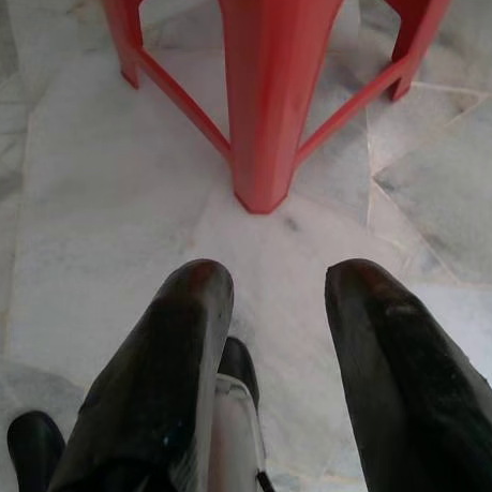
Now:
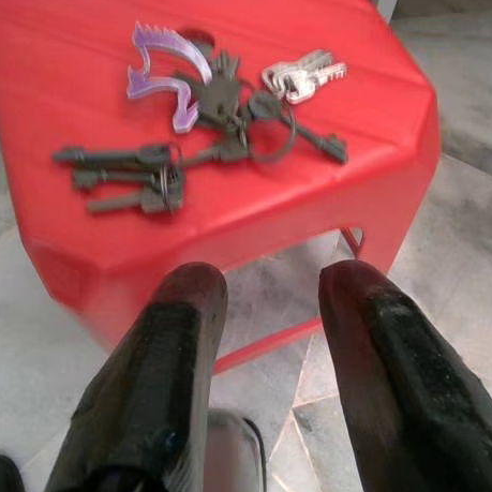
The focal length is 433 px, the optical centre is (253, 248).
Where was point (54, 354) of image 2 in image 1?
[139, 206]
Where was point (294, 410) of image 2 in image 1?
[373, 177]
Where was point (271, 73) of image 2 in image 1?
out of view
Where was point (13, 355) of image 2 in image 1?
[101, 220]
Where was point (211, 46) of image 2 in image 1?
out of view
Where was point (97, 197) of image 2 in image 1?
out of view
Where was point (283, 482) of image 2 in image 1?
[385, 236]
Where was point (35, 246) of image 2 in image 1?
out of view
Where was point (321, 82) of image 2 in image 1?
out of view
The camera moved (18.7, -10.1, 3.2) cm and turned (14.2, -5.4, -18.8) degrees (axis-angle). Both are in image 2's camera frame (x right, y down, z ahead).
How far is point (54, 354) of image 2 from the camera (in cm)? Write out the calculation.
Same point in image 1: (139, 206)
Lens distortion: small
Without the rotation = (139, 206) rotated by (-14.2, 5.4, 18.8) degrees = (183, 284)
Shift in x = 183 - 54 = 129 px
Pixels from centre = 183 - 253 = -70 px
Depth = (focal length × move right - pixels from centre × move ahead) / shift = (433 × 18.7 - (-70) × 3.2) / 129 = (8097.1 - (-224)) / 129 = 8321.1 / 129 = 64.5 cm
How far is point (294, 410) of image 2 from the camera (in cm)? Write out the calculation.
Same point in image 1: (373, 177)
Lens distortion: small
Without the rotation = (373, 177) rotated by (-14.2, 5.4, 18.8) degrees = (417, 333)
Shift in x = 417 - 294 = 123 px
Pixels from centre = 417 - 253 = 164 px
Depth = (focal length × move right - pixels from centre × move ahead) / shift = (433 × 18.7 - 164 × 3.2) / 123 = (8097.1 - 524.8) / 123 = 7572.3 / 123 = 61.6 cm
